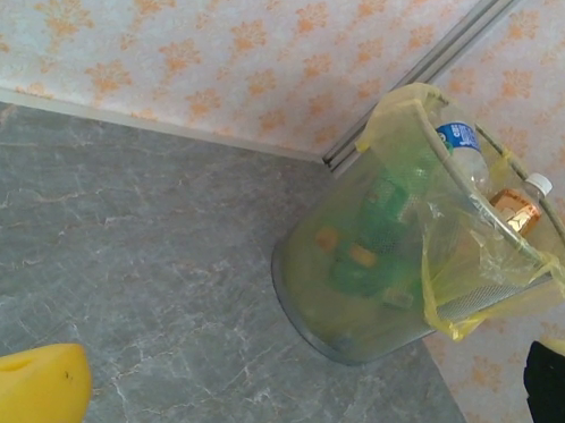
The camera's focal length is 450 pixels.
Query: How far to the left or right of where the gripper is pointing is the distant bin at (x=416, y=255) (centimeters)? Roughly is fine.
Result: Right 11 centimeters.
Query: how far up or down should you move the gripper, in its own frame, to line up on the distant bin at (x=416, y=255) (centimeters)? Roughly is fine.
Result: Down 17 centimeters.
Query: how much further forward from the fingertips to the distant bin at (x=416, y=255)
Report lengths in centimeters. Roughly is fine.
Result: About 30 centimeters.
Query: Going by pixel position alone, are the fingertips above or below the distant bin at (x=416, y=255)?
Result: Below.
